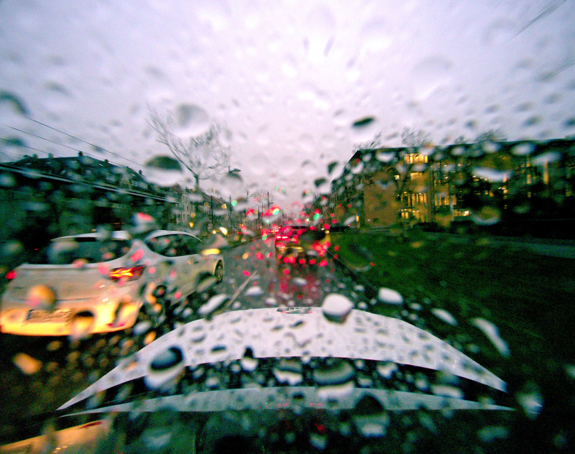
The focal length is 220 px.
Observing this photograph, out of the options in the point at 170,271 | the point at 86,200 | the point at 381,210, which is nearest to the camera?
the point at 170,271

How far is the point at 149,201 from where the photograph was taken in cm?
860

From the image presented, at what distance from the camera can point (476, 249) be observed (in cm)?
792

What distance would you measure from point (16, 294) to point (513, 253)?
10.8m

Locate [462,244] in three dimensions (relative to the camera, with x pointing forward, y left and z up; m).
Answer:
(9.23, -7.33, -0.81)

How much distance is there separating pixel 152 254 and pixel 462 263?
7.78m

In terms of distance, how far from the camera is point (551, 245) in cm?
799

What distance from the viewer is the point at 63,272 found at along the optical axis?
7.10 ft

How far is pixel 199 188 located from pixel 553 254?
15077mm

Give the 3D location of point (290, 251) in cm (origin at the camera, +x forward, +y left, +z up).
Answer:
(847, 2, -101)

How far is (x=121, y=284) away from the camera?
2.49m

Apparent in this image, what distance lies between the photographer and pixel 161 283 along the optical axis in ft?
10.7

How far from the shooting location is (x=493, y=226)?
13621mm

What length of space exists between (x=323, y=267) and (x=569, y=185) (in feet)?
55.5

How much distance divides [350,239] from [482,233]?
27.7 ft

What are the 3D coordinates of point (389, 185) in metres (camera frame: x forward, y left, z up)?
(38.26, -17.42, 7.06)

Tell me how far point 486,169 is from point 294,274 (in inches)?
866

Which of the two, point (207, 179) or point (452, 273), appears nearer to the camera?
point (452, 273)

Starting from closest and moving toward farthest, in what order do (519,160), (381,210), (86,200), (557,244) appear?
(86,200) < (557,244) < (519,160) < (381,210)

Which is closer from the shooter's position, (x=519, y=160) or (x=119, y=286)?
(x=119, y=286)

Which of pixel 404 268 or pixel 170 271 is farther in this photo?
pixel 404 268

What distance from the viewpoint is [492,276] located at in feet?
15.6

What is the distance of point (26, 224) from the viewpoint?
5091 mm
